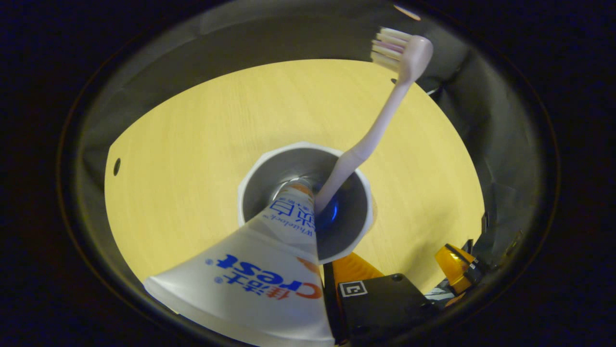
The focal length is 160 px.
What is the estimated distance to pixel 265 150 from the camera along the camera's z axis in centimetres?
24.0

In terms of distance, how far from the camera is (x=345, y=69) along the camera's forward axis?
0.34 metres

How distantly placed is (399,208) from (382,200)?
4.4cm

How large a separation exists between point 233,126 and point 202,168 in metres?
0.10

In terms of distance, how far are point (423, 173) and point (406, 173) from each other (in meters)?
0.05

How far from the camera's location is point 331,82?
312mm

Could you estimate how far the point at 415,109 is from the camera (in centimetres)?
32.5

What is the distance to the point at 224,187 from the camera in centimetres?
21.1

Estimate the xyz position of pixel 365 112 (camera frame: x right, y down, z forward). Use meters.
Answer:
(0.124, -0.158, 0.291)

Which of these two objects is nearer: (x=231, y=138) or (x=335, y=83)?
(x=231, y=138)

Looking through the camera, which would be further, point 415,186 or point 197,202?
point 415,186

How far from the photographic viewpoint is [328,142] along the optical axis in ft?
0.85

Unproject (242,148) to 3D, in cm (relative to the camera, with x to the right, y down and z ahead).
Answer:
(-10.8, -5.2, 23.6)

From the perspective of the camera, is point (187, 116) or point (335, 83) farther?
point (335, 83)

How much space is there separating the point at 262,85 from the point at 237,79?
3.34 inches

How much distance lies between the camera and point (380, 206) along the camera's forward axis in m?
0.26

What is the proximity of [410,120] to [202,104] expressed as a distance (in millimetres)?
517

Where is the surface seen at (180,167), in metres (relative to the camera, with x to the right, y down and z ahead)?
(-0.233, -0.019, 0.212)

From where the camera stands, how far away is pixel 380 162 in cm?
27.9

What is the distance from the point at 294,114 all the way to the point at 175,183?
0.876 feet

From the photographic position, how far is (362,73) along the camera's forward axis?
0.34 m
